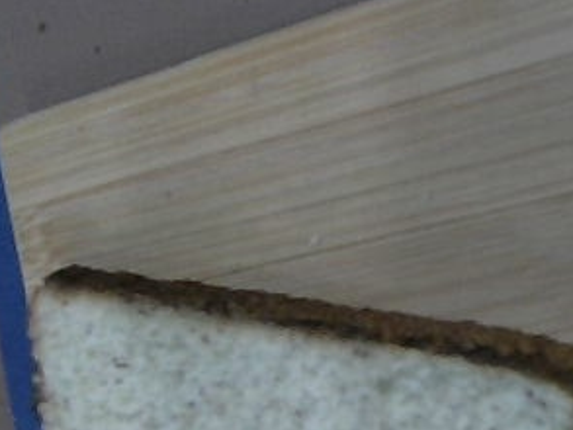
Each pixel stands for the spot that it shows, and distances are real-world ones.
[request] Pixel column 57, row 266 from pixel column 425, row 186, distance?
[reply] 3.3 in.
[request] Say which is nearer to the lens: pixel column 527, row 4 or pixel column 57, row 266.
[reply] Pixel column 527, row 4.
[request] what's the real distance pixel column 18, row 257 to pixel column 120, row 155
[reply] 1.8 in.
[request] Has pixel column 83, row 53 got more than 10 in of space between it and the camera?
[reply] Nope.
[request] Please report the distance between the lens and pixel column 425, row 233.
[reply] 6.5 in.
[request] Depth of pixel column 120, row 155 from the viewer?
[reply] 7.6 in.
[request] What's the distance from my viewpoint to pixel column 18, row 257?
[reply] 8.7 in.
